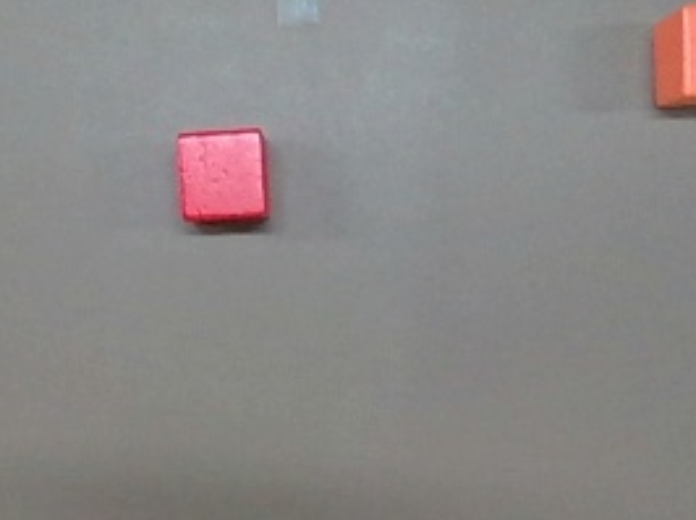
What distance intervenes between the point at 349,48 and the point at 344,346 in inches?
7.03

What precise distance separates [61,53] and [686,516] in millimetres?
478

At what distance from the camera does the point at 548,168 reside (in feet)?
2.07

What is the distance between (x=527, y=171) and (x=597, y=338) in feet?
0.36

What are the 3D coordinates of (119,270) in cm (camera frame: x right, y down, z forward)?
(-14.2, 0.7, 62.0)

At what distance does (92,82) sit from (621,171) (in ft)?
1.05

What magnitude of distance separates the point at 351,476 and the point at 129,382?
15.1 cm

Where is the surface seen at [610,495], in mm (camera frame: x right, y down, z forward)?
(162, 147, 637)

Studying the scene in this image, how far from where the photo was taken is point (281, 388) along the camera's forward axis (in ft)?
2.05

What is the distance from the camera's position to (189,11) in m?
0.62

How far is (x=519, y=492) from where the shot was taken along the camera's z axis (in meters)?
0.63

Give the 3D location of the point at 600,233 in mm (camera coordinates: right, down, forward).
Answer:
(150, -14, 633)

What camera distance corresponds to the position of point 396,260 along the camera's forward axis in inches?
24.72

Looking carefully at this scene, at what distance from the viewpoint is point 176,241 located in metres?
0.62

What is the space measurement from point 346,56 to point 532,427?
9.93 inches

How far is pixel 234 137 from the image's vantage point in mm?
575

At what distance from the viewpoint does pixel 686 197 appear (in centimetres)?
63.5

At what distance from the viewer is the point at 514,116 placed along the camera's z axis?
629 mm
